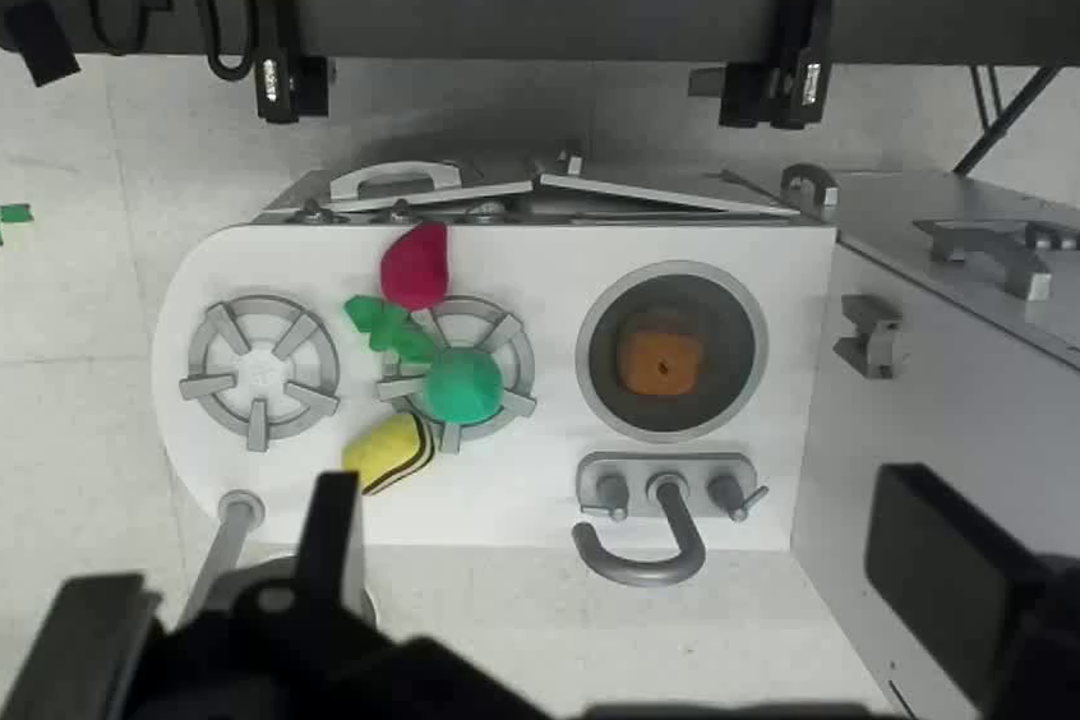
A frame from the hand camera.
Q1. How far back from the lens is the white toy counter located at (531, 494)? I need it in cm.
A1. about 88 centimeters

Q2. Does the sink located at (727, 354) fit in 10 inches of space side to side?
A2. yes

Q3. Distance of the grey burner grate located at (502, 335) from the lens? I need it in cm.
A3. about 81 centimeters

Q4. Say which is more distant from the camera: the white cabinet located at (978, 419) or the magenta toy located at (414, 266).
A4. the magenta toy

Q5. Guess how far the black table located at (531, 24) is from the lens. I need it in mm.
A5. about 521 millimeters

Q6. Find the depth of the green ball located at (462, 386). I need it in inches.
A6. about 31 inches

